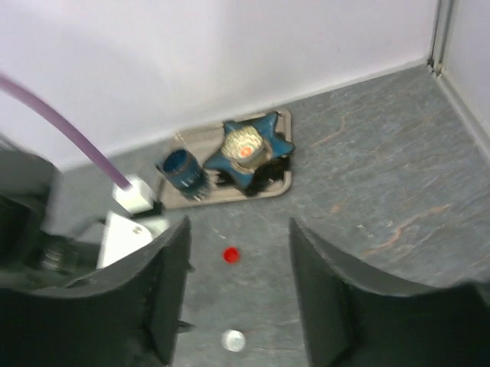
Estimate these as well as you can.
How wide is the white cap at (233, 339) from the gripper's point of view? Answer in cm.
4 cm
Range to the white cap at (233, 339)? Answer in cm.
49 cm
